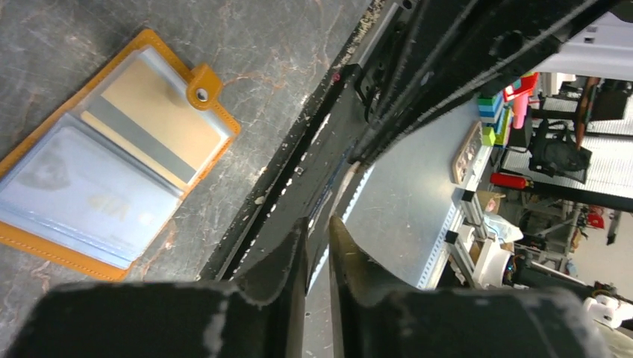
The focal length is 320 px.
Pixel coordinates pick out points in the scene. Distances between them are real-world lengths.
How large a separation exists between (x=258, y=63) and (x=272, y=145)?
79 millimetres

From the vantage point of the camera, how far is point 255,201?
13.00 inches

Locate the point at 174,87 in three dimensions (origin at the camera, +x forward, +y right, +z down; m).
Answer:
(0.234, -0.107, -0.068)

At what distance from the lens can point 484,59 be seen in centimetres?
11.8

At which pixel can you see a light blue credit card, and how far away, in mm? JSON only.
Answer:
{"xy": [75, 194], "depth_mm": 205}

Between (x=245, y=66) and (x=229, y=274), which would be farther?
(x=229, y=274)

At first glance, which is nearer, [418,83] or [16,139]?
[418,83]

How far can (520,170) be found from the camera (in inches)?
148.94

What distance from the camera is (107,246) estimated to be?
225 millimetres

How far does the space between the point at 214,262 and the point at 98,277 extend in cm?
9.7

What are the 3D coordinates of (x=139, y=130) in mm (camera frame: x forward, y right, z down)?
(224, -127, -35)

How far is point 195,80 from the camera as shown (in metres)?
0.232

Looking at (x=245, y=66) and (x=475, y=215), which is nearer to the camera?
(x=245, y=66)

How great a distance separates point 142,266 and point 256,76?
18.9 cm

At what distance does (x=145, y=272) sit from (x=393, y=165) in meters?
0.371

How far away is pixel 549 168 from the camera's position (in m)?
3.503

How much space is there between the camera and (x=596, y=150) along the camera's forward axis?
11.388 feet

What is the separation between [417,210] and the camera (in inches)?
24.15
